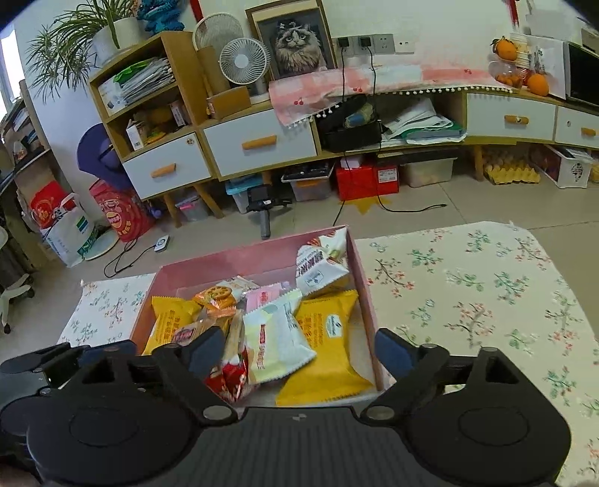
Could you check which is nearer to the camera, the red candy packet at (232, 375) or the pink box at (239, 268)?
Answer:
The red candy packet.
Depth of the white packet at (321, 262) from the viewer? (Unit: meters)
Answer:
0.256 m.
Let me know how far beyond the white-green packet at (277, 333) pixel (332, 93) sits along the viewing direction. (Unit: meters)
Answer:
0.531 m.
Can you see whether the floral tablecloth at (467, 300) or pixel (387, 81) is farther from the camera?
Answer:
Pixel (387, 81).
